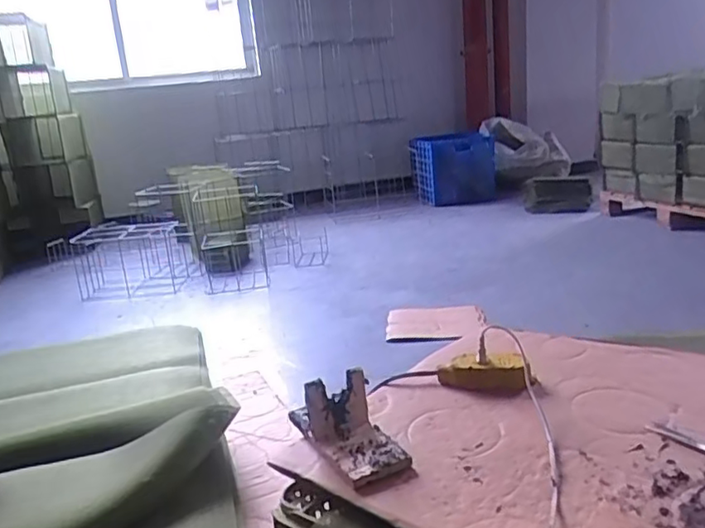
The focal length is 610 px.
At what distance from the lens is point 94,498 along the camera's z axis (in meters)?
1.103

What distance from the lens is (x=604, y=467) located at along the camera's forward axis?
69.2cm

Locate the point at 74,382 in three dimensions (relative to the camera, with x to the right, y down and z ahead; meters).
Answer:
(-0.783, 0.335, 1.722)

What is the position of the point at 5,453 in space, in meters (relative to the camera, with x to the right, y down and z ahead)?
(-0.723, 0.395, 1.275)

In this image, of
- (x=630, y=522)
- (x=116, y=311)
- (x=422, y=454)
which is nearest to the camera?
(x=630, y=522)

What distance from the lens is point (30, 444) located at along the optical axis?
51.37 inches

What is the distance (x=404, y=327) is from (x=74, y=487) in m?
1.112

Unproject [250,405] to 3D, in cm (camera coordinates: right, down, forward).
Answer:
(-26.2, 36.6, 157.6)

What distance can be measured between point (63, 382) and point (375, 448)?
4.200ft

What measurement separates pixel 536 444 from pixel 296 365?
1.127 meters

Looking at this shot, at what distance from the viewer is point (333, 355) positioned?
1869 mm

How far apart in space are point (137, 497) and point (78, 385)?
692 millimetres

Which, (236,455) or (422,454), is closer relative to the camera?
(422,454)

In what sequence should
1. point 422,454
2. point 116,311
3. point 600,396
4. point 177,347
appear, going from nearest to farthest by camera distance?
point 422,454
point 600,396
point 177,347
point 116,311

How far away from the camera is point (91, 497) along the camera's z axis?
3.624ft

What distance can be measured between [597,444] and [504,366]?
185mm

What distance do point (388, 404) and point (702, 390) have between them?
1.390 ft

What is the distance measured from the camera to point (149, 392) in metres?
1.704

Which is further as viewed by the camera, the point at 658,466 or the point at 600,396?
the point at 600,396

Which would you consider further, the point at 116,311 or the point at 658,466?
the point at 116,311

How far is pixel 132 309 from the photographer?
2.431 metres

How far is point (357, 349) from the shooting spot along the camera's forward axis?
1.901m

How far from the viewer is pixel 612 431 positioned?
0.760 m
